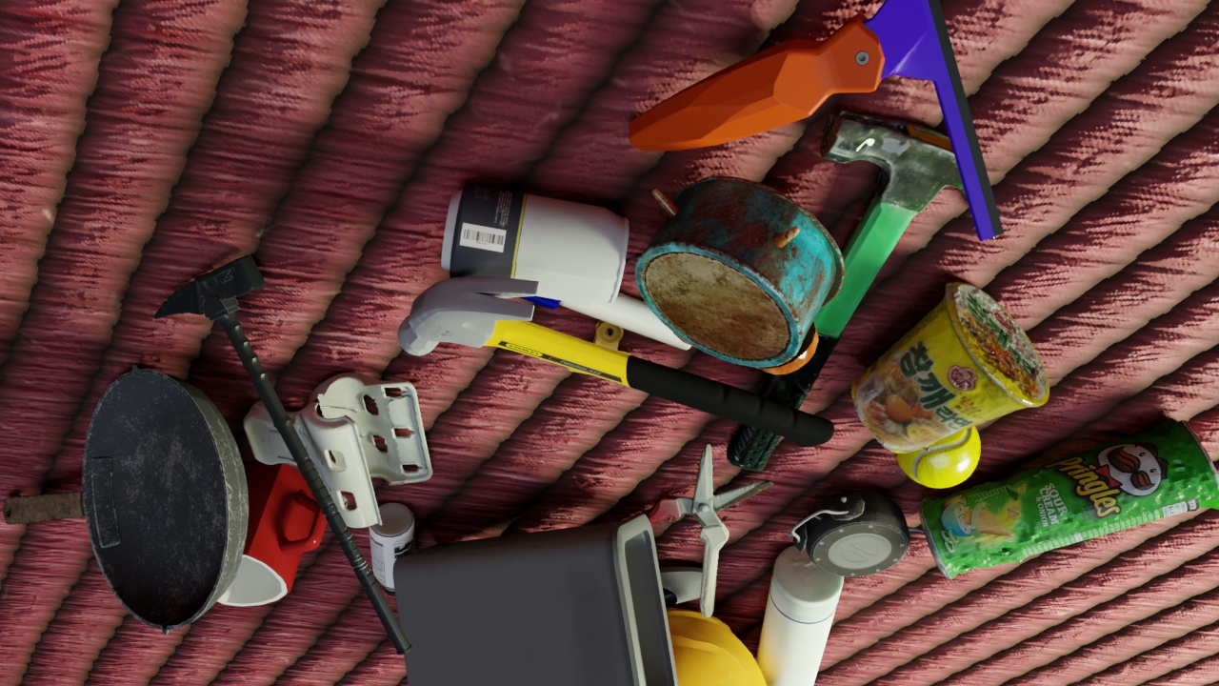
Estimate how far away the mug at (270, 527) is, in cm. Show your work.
Edge pixels: (290, 465), (261, 605)
True span parallel to the image plane ≈ 12.5 cm
Span in pixels = √((290 - 261)² + (605 - 465)²) = 143 px
Focal length ≈ 870 px
Distance from the camera = focal length × true span / span in pixels = 870 × 12.5 / 143 = 76.0 cm
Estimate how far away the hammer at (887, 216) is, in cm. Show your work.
Edge pixels: (872, 115), (762, 470)
True span parallel to the image plane ≈ 27.0 cm
Span in pixels = √((872 - 762)² + (470 - 115)²) = 372 px
Distance from the camera = focal length × true span / span in pixels = 870 × 27.0 / 372 = 63.1 cm
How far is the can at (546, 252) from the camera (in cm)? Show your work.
Edge pixels: (444, 229), (625, 263)
True span parallel to the image plane ≈ 12.1 cm
Span in pixels = √((625 - 444)² + (263 - 229)²) = 184 px
Distance from the camera = focal length × true span / span in pixels = 870 × 12.1 / 184 = 57.2 cm
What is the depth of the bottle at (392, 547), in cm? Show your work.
Edge pixels: (392, 502), (392, 593)
True span parallel to the image plane ≈ 8.8 cm
Span in pixels = 593 - 502 = 91 px
Distance from the camera = focal length × true span / span in pixels = 870 × 8.8 / 91 = 84.1 cm
